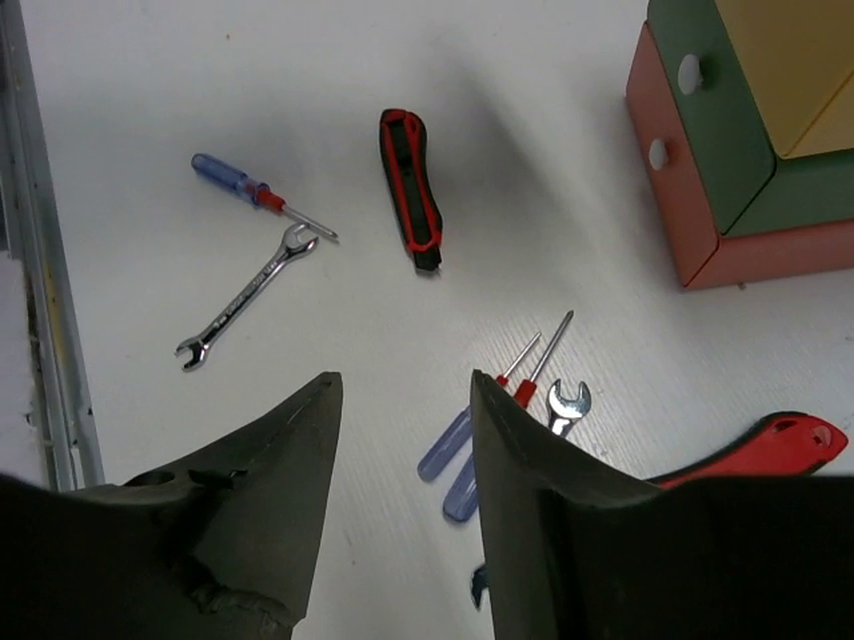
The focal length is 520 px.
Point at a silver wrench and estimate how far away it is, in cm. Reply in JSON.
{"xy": [291, 250], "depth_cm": 42.7}
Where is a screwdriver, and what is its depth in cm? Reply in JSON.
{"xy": [256, 192], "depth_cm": 43.9}
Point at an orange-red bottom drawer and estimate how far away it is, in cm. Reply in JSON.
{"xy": [710, 259], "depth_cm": 32.4}
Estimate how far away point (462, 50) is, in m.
0.480
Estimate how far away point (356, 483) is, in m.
0.358
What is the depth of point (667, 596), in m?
0.038
